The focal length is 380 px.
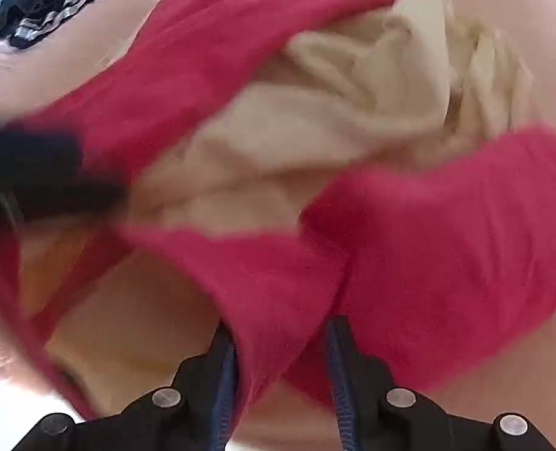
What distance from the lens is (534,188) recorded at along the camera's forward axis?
0.477 ft

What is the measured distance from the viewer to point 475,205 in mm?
135

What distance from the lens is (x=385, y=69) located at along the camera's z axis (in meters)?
0.167

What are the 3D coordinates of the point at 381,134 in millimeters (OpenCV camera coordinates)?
(48, -42, 167)

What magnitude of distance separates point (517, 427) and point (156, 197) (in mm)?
151

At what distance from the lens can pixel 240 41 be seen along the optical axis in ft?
0.583

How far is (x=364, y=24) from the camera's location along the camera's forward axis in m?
0.198

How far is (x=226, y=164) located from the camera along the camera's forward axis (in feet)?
0.531

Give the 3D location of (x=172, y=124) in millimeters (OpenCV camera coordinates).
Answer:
(-47, -45, 159)

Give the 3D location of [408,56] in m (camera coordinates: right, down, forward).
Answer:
(0.064, -0.084, 0.165)

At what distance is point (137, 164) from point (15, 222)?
0.066 metres

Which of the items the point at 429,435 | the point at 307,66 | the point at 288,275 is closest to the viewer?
the point at 429,435

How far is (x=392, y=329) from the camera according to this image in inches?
4.88

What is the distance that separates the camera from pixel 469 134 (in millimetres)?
173

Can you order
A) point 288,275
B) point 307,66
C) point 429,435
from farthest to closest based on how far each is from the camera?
point 307,66 → point 288,275 → point 429,435

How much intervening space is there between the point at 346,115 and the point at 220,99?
0.199 ft

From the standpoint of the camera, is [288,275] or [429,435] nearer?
[429,435]

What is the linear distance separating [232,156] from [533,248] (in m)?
0.138

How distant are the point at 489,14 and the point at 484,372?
1.311ft

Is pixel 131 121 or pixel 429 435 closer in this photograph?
pixel 429 435

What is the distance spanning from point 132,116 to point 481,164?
0.514ft

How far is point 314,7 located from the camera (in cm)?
19.3

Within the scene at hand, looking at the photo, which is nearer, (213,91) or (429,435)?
(429,435)
